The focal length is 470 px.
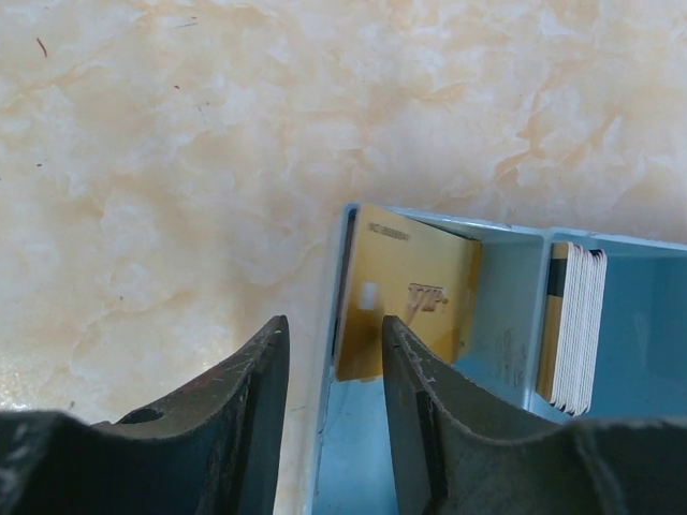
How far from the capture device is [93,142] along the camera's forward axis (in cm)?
20.8

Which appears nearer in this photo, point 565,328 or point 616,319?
point 565,328

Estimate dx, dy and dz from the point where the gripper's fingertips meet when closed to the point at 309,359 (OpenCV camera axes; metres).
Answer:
(-0.014, 0.028, 0.075)

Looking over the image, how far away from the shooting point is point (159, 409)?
0.252 ft

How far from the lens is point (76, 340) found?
0.21 m

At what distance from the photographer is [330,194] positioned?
8.85 inches

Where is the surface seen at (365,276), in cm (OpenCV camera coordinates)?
(0.7, 0.6, 14.7)

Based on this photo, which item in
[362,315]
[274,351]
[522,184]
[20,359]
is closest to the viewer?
[274,351]

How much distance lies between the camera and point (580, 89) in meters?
0.24

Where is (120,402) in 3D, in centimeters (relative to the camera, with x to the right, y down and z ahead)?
(-10.2, 6.7, 21.2)

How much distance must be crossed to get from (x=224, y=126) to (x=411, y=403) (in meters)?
0.17

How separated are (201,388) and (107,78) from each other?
0.18 meters

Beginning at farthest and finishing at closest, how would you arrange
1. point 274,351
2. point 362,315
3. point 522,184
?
point 522,184
point 362,315
point 274,351

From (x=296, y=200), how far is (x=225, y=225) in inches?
1.39

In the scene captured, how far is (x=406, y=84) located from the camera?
23.0 cm

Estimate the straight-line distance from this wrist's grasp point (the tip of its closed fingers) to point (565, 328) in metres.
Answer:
0.07

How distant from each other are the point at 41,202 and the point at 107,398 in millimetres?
93

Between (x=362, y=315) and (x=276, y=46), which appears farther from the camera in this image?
(x=276, y=46)

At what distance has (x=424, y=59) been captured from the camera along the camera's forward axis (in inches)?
9.10

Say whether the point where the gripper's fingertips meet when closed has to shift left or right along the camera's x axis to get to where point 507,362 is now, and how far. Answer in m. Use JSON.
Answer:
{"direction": "right", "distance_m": 0.066}

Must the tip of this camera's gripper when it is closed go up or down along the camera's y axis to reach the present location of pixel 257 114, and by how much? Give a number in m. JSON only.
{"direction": "up", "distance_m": 0.089}

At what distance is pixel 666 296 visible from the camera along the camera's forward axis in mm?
194

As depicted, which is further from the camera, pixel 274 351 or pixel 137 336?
pixel 137 336

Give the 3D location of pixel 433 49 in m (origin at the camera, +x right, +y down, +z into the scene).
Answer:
(0.045, -0.104, 0.232)

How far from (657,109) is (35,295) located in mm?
328

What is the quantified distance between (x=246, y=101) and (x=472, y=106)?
113mm

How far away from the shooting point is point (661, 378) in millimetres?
193
